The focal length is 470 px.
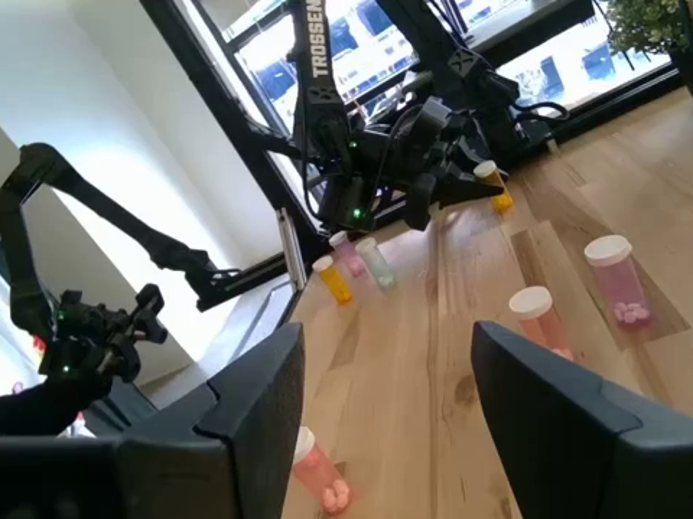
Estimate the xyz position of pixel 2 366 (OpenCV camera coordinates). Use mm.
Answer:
(-1607, 502, 2184)

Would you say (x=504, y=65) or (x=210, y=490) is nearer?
(x=210, y=490)

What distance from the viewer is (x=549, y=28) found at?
38.21 inches

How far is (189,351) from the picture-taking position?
3207 mm

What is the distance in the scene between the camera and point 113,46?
334.1 cm

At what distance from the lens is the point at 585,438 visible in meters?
0.064

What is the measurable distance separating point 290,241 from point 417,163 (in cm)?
30.2

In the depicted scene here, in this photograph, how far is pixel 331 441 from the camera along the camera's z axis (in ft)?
1.267

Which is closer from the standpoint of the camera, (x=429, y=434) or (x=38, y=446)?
(x=38, y=446)

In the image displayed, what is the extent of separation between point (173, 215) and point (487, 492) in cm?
353.2

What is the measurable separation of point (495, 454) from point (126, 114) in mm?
3776

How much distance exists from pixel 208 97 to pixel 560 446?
29.91 inches

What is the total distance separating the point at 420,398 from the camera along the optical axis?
373 mm

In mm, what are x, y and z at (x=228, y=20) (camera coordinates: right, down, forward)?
(-876, -1782, 3490)

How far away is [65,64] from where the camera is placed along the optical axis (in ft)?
10.338

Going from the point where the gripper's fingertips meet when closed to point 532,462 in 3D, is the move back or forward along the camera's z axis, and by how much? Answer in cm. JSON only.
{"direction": "back", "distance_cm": 3.0}

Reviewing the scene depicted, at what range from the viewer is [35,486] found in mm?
36

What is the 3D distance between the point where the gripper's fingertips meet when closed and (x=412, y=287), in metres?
0.445

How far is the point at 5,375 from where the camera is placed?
217.7cm

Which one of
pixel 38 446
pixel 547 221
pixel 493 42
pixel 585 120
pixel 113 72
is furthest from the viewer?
pixel 113 72

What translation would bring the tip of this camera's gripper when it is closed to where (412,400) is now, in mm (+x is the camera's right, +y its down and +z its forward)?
(42, 95, 270)

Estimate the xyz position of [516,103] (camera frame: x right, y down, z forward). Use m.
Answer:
(0.255, -0.235, 0.699)

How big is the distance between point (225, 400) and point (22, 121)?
3.385m

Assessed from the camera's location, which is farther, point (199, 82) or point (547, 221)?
point (199, 82)

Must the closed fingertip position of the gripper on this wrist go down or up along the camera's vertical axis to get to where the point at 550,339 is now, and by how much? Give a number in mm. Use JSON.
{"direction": "down", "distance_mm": 35}

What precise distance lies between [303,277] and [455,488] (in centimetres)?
50.6

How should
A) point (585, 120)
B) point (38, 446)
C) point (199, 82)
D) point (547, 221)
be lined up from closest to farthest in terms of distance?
point (38, 446) < point (547, 221) < point (585, 120) < point (199, 82)
